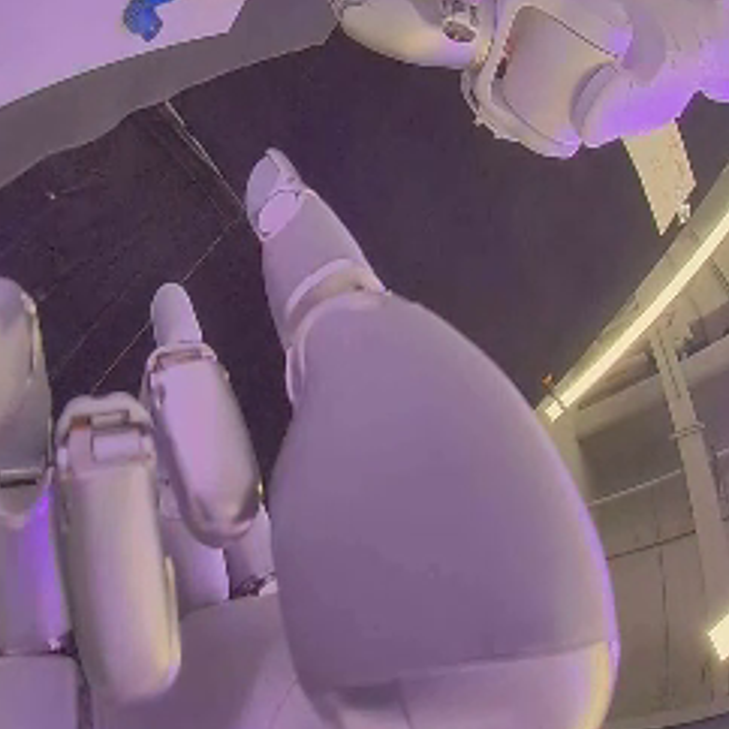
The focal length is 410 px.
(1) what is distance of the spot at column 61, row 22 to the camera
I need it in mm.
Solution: 154 mm or so.
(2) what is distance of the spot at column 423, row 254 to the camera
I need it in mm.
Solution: 1053 mm or so.
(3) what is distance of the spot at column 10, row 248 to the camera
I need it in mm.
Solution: 552 mm or so.
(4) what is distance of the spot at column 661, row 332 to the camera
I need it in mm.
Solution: 2424 mm or so.
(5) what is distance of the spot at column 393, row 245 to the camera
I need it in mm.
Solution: 1037 mm or so.
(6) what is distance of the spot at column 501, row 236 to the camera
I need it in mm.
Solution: 1060 mm or so.
